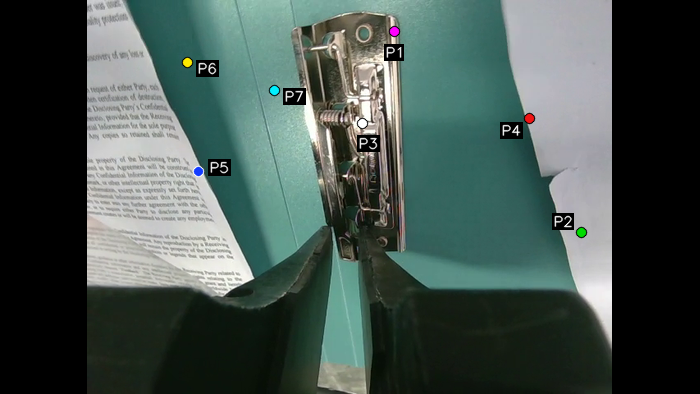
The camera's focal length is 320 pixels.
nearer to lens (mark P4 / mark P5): Mark P4
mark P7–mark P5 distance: 63mm
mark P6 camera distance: 129mm
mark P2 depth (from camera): 121mm
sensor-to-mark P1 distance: 102mm
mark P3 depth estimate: 119mm
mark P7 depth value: 125mm
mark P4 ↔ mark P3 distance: 56mm
